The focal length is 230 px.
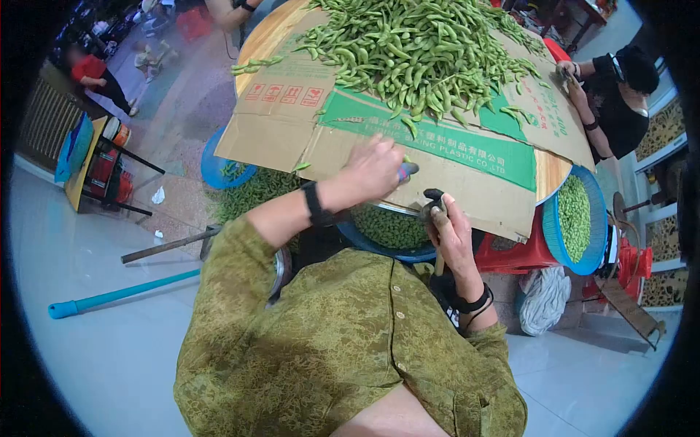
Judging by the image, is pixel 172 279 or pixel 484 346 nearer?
pixel 484 346

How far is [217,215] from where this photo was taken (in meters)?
1.153

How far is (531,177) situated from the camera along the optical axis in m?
0.377

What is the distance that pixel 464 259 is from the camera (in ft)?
0.970

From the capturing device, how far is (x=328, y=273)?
0.412 metres

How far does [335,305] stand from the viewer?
24.1 cm

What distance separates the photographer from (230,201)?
1.174 m

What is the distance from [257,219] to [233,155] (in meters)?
0.212

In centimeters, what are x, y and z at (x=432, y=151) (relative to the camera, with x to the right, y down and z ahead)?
(15.1, -11.5, 40.1)

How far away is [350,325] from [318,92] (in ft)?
1.465

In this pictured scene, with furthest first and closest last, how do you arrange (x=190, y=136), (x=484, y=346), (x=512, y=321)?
(x=190, y=136) → (x=512, y=321) → (x=484, y=346)

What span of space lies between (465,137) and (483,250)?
2.579ft

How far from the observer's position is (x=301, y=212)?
30.2 centimetres

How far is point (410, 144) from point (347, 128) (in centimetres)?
12.6

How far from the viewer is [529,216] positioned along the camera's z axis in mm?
359

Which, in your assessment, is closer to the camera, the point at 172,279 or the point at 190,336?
the point at 190,336

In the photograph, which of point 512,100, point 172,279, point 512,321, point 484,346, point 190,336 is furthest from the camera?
point 512,321

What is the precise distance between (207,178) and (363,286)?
1375 mm

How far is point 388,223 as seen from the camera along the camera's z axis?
607mm

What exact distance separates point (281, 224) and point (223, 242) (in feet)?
0.290

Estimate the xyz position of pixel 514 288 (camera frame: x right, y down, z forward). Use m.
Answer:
(0.901, 0.436, 0.959)

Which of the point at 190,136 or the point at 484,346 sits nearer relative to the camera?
the point at 484,346

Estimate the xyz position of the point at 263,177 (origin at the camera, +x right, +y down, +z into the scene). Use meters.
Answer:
(-0.502, -0.183, 1.166)
